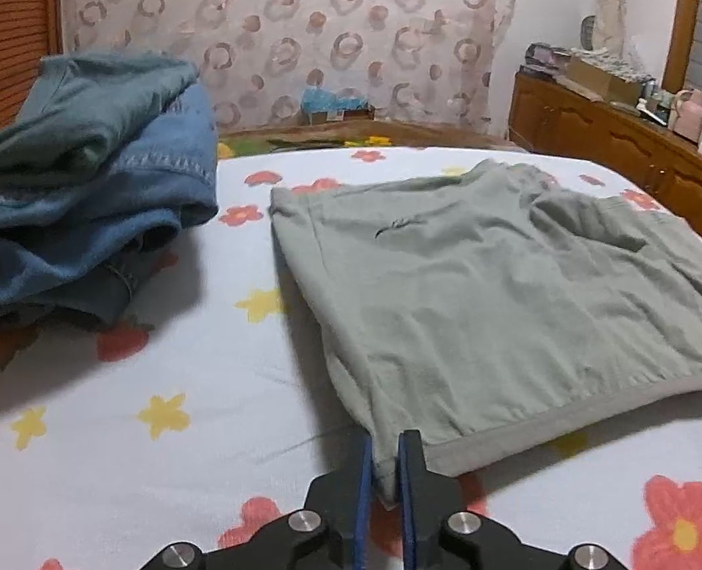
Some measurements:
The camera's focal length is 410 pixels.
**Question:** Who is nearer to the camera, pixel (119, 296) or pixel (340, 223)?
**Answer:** Pixel (119, 296)

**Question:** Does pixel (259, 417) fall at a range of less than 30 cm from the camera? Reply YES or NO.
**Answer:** YES

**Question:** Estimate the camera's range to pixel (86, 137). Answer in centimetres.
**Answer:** 15.0 cm

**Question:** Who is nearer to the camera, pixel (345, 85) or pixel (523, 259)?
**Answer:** Pixel (523, 259)

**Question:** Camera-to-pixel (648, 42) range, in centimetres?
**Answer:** 142.3 cm

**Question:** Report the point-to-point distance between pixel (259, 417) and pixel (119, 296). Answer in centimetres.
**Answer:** 11.2 cm

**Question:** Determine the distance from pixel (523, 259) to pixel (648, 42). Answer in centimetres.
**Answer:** 221.6 cm

